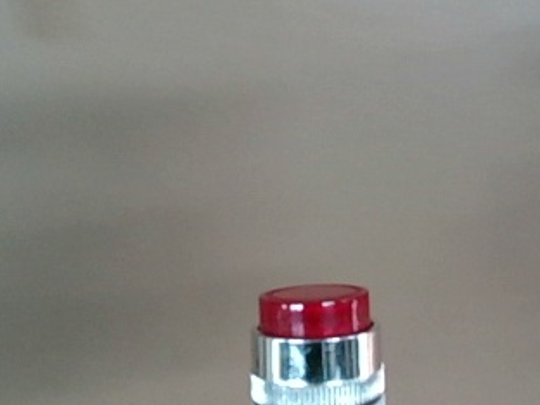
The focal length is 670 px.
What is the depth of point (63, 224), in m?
0.325
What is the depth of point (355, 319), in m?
0.141
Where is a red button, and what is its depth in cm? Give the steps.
Location: (305, 310)
Edge pixels: (260, 311), (369, 311)
Size in the image = 369 - 260 = 109 px
True size ≈ 2.3 cm
Depth = focal length · true size / size in the image = 670 · 2.3 / 109 = 14.1 cm
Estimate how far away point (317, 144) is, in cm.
33.4
